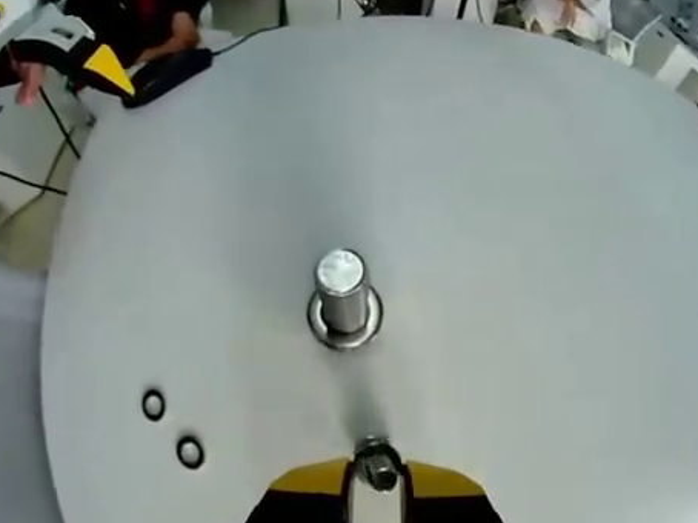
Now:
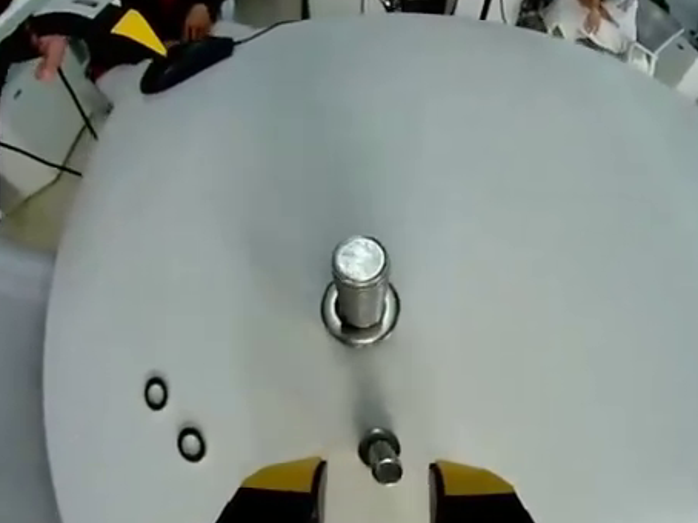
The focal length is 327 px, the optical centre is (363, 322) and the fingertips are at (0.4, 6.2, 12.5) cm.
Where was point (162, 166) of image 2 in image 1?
[146, 183]
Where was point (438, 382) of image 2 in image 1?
[425, 381]
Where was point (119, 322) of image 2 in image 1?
[112, 337]
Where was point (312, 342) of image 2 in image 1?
[300, 349]
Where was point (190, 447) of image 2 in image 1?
[190, 455]
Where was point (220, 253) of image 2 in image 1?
[207, 266]
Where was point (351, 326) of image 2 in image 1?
[337, 332]
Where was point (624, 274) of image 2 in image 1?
[606, 266]
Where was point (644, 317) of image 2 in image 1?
[628, 307]
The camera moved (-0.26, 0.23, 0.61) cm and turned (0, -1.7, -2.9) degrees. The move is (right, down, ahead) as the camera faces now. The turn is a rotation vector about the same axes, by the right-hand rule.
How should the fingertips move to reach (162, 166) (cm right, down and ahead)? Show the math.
In image 1: (146, 183)
Lens distortion: too large to triangulate
Estimated depth ~ 20.0 cm
Right of the camera ~ -15.8 cm
Down from the camera ~ -12.2 cm
From the fingertips = (right, down, depth) - fingertips = (-15.8, -12.2, 20.0) - (0.4, 6.2, 12.5) = (-16.2, -18.4, 7.5) cm
Would the fingertips close on that exact spot? no
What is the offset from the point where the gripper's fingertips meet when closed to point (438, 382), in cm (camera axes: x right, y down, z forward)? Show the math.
In image 1: (425, 381)
Lens distortion: small
Without the rotation = (425, 381) rotated by (0, 1.7, 2.9) degrees = (432, 385)
Shift in x = 432 - 438 = -6 px, too small to triangulate
Estimated depth ~ 15.7 cm
Right of the camera ~ 3.7 cm
Down from the camera ~ 3.0 cm
From the fingertips = (right, down, depth) - fingertips = (3.7, 3.0, 15.7) - (0.4, 6.2, 12.5) = (3.3, -3.2, 3.2) cm
Would the fingertips close on that exact spot? no
